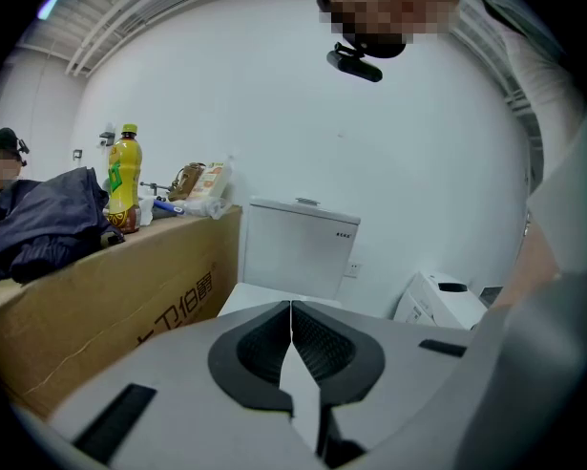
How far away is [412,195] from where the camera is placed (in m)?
0.602

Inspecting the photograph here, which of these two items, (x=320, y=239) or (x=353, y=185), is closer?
(x=320, y=239)

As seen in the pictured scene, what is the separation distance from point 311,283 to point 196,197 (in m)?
0.498

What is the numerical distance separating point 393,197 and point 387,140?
27.4 centimetres

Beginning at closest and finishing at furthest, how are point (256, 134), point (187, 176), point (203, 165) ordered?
1. point (187, 176)
2. point (203, 165)
3. point (256, 134)

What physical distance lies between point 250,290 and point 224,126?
2.392 feet

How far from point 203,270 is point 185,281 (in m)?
0.085

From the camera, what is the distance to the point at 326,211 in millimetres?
418

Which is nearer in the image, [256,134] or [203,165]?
[203,165]

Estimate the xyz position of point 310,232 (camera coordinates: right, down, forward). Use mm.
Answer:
(52, -7, 437)

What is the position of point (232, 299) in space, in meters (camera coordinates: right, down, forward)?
(-0.179, 0.190, 0.384)

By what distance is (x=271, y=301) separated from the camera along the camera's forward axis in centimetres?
41.1

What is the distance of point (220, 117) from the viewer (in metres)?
0.535

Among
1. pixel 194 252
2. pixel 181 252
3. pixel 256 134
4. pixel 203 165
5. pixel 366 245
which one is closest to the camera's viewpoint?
pixel 181 252

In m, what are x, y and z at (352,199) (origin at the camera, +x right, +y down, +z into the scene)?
(0.270, -0.163, 0.622)

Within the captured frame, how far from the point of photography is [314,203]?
0.464 meters

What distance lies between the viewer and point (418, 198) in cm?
60.4

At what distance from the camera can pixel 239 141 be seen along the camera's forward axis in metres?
0.569

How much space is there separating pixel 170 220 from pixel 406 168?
3.136ft

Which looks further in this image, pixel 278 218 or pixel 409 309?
pixel 409 309

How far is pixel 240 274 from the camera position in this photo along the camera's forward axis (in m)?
0.745

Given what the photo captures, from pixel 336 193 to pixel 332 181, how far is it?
5.4cm

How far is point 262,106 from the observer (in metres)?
0.522
